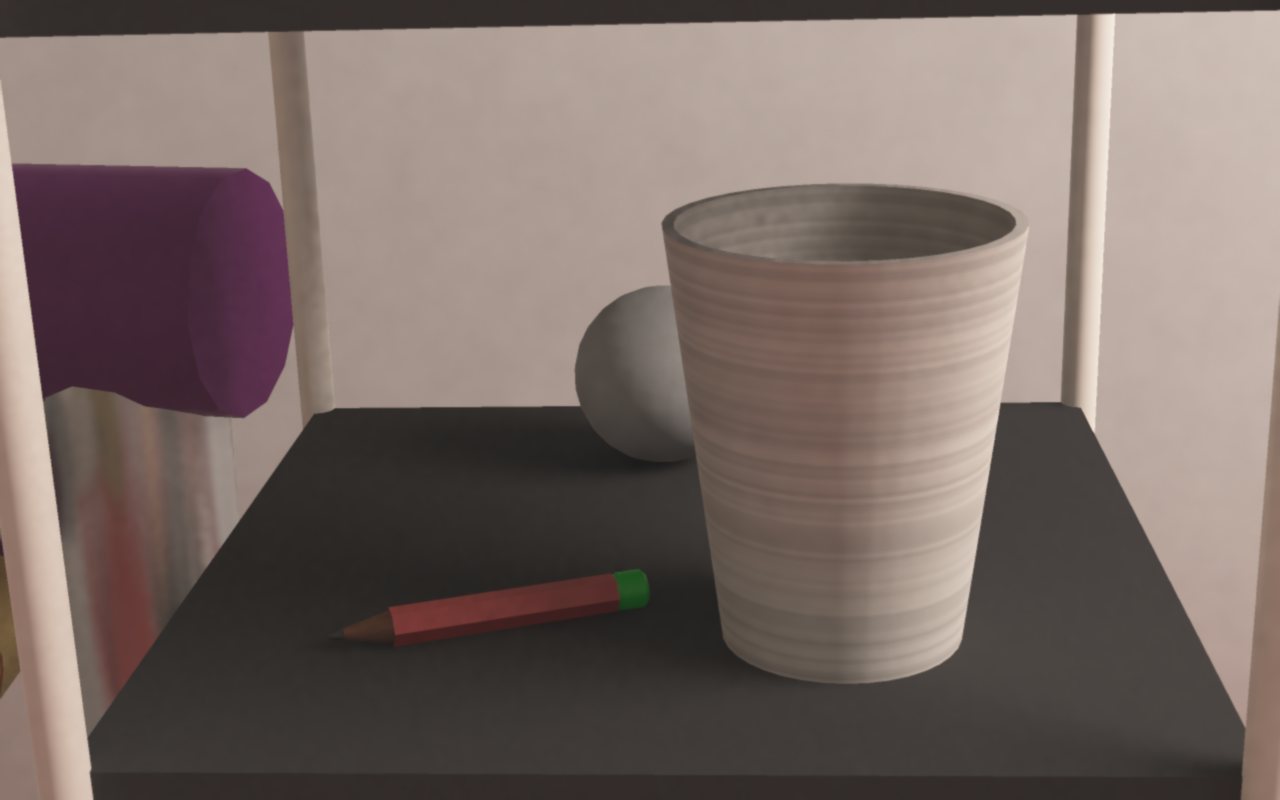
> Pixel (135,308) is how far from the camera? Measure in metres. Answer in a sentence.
Looking through the camera, pixel (135,308) is about 0.670 m away.
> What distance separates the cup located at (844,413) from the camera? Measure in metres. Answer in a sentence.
The camera is separated from the cup located at (844,413) by 0.431 m.
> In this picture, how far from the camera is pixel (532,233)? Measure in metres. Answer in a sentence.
The distance between the lens and pixel (532,233) is 1.164 m.
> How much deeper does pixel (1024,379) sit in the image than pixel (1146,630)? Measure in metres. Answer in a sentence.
Pixel (1024,379) sits deeper in the scene than pixel (1146,630), by 0.649 m.
